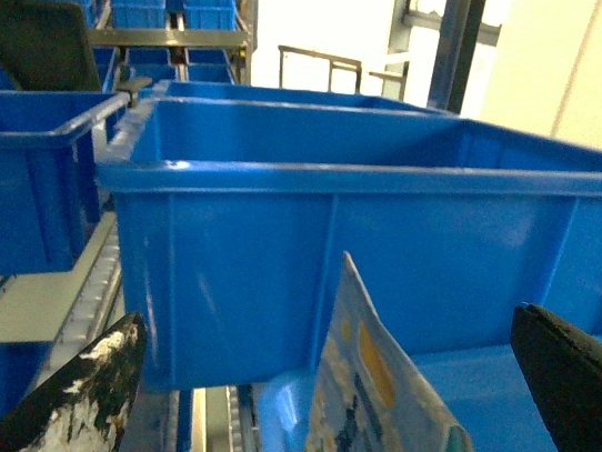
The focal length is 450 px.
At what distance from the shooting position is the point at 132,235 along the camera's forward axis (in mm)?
267

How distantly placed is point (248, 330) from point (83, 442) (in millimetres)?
241

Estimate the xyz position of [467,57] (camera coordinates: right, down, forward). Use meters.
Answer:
(0.288, -0.294, 0.779)

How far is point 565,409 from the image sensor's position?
86mm

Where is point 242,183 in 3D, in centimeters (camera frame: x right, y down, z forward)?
(-3.4, -2.5, 26.3)

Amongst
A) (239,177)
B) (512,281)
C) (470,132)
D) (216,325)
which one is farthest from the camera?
(470,132)

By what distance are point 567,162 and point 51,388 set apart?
0.54m

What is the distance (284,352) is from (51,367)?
0.697 feet

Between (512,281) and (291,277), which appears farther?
(512,281)

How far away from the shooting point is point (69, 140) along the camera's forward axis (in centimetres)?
48.6

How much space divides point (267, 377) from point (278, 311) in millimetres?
59

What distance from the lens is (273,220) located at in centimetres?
28.2

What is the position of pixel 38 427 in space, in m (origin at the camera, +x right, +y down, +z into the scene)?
(-0.039, 0.030, 0.065)

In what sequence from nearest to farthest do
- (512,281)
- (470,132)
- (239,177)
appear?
(239,177), (512,281), (470,132)

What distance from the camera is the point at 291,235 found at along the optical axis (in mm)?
289

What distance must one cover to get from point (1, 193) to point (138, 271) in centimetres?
30.9

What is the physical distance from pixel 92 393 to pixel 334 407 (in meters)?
0.18

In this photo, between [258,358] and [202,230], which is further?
[258,358]

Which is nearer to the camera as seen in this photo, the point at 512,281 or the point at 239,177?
the point at 239,177

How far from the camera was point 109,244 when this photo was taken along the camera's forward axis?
0.64 meters

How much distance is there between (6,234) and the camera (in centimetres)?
50.1

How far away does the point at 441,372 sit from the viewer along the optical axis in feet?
1.17

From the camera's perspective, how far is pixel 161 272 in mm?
278
